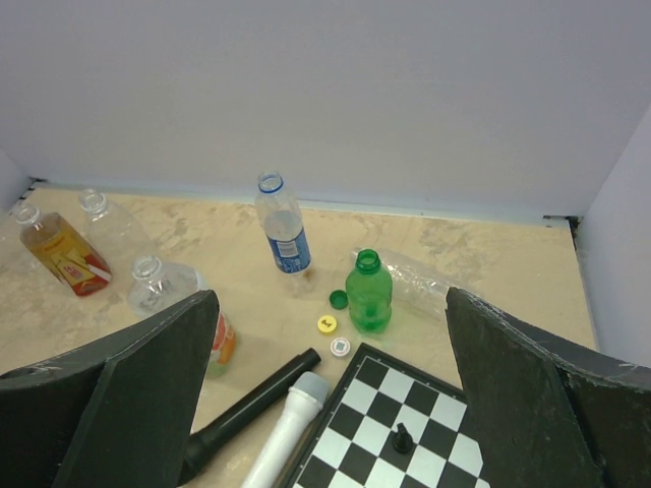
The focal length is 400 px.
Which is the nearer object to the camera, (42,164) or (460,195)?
(460,195)

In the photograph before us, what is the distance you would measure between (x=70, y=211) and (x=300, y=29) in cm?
62.4

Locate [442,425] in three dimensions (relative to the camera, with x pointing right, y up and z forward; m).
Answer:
(0.134, -0.214, 0.486)

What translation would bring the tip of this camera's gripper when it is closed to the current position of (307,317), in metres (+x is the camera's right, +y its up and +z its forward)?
(-0.039, -0.087, 0.472)

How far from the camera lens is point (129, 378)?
0.285 feet

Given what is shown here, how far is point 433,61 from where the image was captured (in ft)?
1.80

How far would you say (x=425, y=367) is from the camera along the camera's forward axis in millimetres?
553

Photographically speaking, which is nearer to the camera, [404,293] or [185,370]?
[185,370]

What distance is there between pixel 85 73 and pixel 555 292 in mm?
846

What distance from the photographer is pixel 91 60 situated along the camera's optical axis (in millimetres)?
649

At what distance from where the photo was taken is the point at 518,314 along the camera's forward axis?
59.2cm

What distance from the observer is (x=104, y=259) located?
0.69 m

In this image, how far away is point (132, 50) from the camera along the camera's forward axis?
621 mm

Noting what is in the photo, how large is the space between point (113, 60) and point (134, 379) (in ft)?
2.36

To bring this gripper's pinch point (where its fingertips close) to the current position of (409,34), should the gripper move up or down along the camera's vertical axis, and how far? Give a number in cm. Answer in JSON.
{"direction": "up", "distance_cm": 30.5}

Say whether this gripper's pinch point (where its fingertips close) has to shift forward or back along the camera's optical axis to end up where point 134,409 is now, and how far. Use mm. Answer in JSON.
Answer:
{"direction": "back", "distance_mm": 61}

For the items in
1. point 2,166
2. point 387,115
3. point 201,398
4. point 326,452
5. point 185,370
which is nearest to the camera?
point 185,370

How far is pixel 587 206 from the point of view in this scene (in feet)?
2.25

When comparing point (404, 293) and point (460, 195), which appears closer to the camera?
point (404, 293)

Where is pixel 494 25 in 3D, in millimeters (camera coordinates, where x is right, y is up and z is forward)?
(203, 283, 499)

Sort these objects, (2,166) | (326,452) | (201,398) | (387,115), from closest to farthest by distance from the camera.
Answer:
(326,452) < (201,398) < (387,115) < (2,166)

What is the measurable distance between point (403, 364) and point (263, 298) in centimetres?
24.7

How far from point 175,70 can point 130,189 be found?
0.34 meters

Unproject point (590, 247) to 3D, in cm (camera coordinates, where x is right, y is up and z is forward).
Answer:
(43.2, 0.4, 66.6)

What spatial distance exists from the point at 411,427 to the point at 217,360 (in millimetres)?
271

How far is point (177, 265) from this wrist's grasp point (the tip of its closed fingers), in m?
0.36

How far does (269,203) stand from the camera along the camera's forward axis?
0.50m
